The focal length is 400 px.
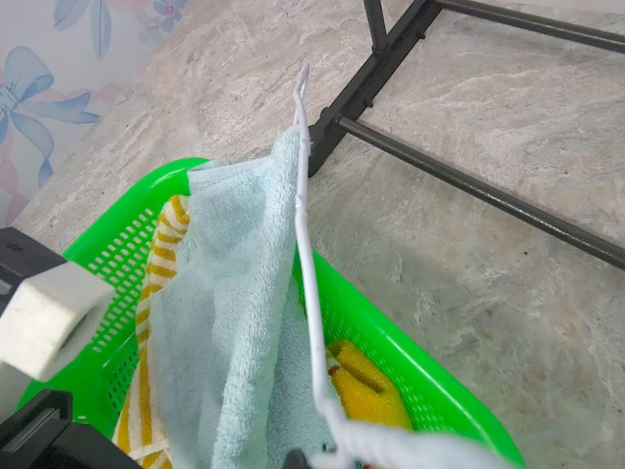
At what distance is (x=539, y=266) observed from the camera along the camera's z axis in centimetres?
31.3

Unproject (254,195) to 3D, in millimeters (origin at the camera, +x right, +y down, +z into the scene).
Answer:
(-43, -27, 301)

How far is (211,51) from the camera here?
0.598 meters

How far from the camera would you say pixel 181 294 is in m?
0.332

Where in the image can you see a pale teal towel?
(236, 284)

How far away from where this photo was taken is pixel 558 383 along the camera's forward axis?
274 mm

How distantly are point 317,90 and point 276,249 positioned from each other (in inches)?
12.65

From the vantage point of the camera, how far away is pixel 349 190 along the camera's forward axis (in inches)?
15.95

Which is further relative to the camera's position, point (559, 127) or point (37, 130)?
point (37, 130)

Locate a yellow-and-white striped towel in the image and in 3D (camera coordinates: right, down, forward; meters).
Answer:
(150, 284), at (-0.145, 0.042, 0.363)

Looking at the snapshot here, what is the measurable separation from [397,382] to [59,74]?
2.139 feet

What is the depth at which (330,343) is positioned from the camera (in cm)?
28.3

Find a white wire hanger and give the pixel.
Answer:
(307,235)

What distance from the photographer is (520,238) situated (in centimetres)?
32.8

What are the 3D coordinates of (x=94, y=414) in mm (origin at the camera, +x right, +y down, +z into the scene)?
(-199, 154, 369)

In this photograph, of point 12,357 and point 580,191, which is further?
point 580,191

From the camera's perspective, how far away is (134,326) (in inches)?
15.45

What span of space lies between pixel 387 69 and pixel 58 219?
0.453 metres

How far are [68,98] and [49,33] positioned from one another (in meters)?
0.086

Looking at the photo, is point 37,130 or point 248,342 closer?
point 248,342
